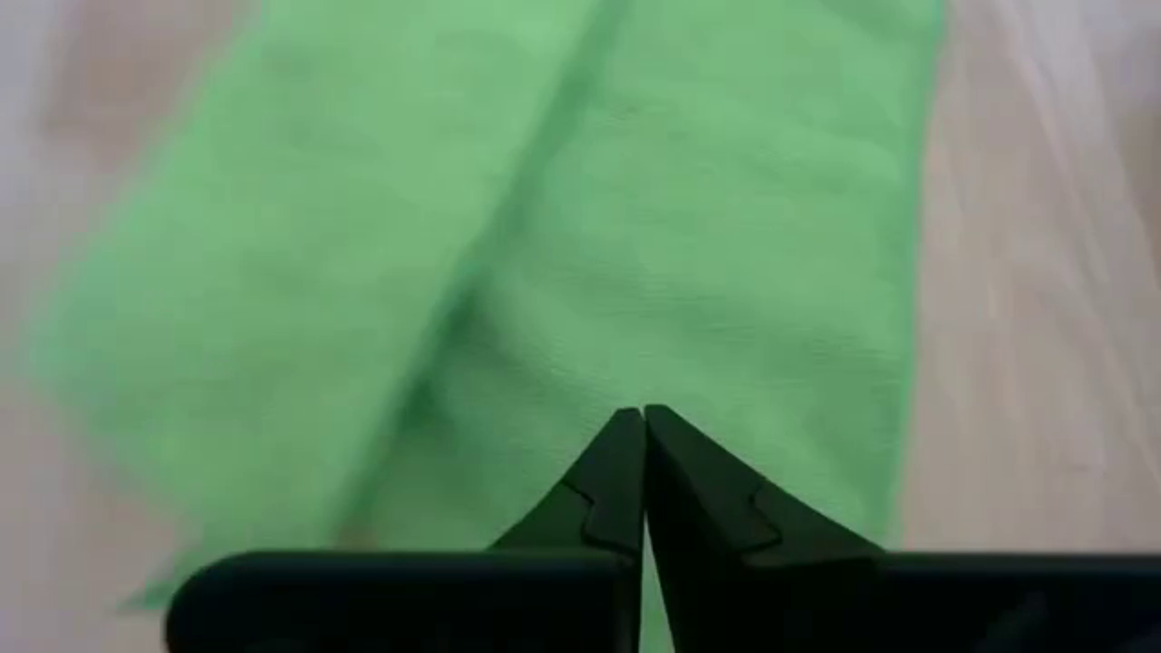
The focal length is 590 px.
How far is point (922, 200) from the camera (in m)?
0.175
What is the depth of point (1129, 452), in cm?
15.6
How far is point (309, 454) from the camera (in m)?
0.139
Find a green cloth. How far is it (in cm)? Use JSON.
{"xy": [501, 216], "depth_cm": 16.2}
